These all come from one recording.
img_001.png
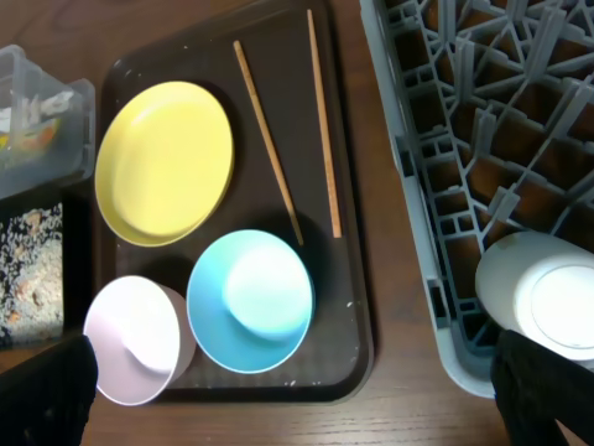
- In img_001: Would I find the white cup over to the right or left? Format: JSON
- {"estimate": "left"}
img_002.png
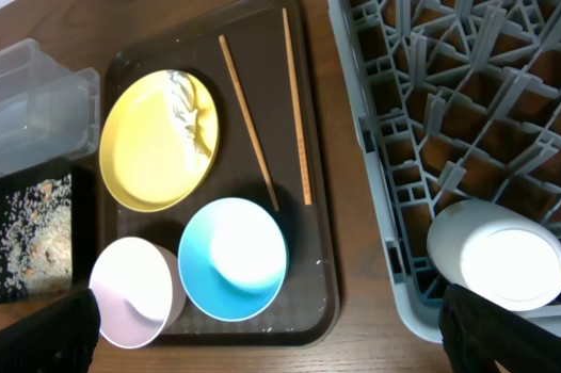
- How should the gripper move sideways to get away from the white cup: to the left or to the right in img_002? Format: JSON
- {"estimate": "left"}
